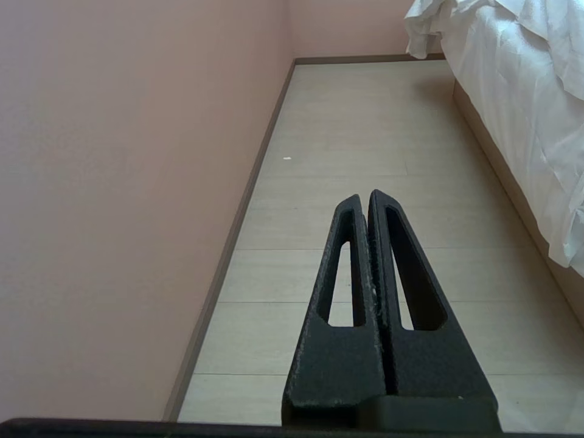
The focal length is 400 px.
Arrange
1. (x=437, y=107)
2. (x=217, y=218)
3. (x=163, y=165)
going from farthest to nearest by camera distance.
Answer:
(x=437, y=107)
(x=217, y=218)
(x=163, y=165)

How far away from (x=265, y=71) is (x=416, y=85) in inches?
33.30

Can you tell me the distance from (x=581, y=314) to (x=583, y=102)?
531 mm

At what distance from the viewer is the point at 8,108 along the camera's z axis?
17.49 inches

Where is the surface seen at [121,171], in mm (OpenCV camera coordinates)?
(-264, -73, 647)

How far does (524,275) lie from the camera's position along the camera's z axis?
38.16 inches

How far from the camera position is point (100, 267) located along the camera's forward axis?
0.590 metres

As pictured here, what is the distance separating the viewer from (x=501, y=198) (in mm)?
1224

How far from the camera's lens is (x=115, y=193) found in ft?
2.060

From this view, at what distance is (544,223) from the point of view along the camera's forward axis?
631 millimetres

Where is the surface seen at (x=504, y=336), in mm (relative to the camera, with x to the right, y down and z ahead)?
(479, 267, 842)

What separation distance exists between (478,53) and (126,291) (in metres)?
1.057

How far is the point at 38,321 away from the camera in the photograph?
47.7 centimetres

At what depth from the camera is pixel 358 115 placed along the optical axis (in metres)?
1.791

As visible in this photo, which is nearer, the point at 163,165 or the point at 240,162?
the point at 163,165

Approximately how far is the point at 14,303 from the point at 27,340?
4.7 cm

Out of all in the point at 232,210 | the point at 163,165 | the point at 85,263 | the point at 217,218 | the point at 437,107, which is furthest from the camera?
the point at 437,107

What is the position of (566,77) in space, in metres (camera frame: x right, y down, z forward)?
(0.420, -0.218, 0.565)

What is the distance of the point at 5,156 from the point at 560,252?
736mm

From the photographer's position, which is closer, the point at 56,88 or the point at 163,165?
the point at 56,88

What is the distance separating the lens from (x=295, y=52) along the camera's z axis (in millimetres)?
2379

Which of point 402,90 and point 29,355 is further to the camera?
point 402,90

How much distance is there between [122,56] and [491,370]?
0.902m
